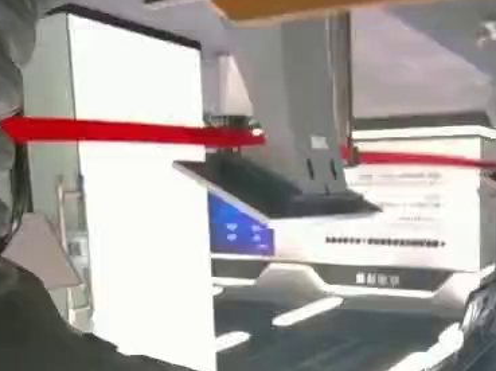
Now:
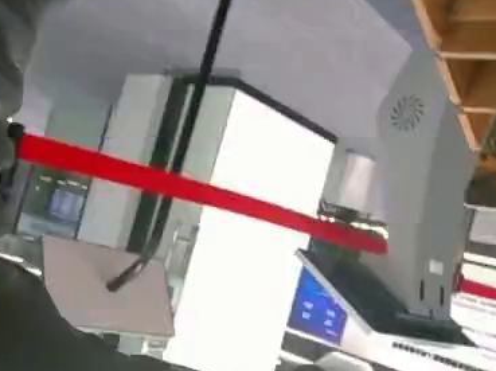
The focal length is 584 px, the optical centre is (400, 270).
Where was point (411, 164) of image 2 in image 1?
[263, 43]
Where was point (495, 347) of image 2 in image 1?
[422, 215]
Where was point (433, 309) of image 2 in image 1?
[328, 184]
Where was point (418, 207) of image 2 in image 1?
[283, 86]
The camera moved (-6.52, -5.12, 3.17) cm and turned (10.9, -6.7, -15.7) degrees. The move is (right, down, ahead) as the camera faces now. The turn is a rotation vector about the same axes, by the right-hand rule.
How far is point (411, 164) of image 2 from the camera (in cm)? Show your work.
Match in image 1: (263, 43)
Lens distortion: small
With the camera's turn undone = (263, 43) rotated by (-10.9, 6.7, 15.7) degrees = (385, 147)
Parallax in x = 385 − 411 = -26 px
Pixels from centre = 385 − 400 = -15 px
Depth = (focal length × move right − pixels from centre × move ahead) / parallax = (584 × (-6.52) − (-15) × 3.17) / (-26) = (-3807.68 − (-47.55)) / (-26) = -3760.13 / (-26) = 144.6 cm
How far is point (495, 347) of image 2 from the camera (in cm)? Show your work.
Match in image 1: (422, 215)
Lens distortion: small
With the camera's turn undone = (422, 215) rotated by (-10.9, 6.7, 15.7) degrees = (489, 343)
Parallax in x = 489 − 495 = -6 px, too small to triangulate
Depth ≈ 770.7 cm
